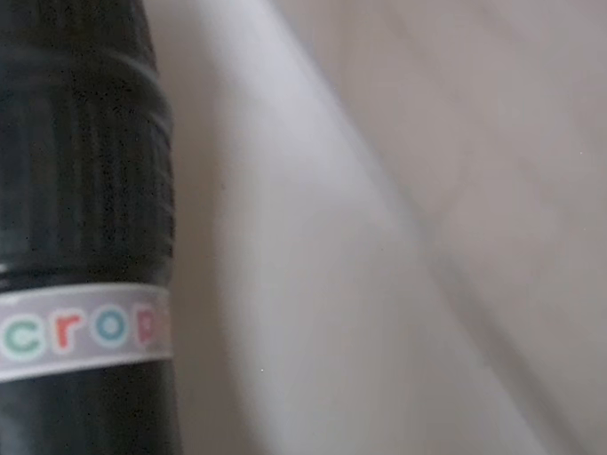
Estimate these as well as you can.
Question: What is the depth value of the black microphone seen at column 11, row 248? Round it.
Answer: Around 7 cm.

Question: Pick the nearer of point column 268, row 235 and point column 71, row 112.
Answer: Point column 71, row 112.

Question: Along the viewing direction, how far away is point column 143, row 409? Round it.
Answer: Around 8 cm.

Question: How far off is point column 141, row 267 from whoever took this picture? Round it.
Answer: Around 8 cm.

Question: How much more distant than point column 109, row 238 is point column 277, row 331? Round it.
Answer: Around 5 cm.

Question: Report the depth value at point column 151, row 186. Round it.
Answer: Around 9 cm.

Question: Determine the distance from the black microphone seen at column 11, row 248 to point column 143, row 409. Round it.
Answer: Around 3 cm.

Question: what's the real distance point column 151, row 186 to point column 141, row 267
Round it.
Answer: Around 1 cm.

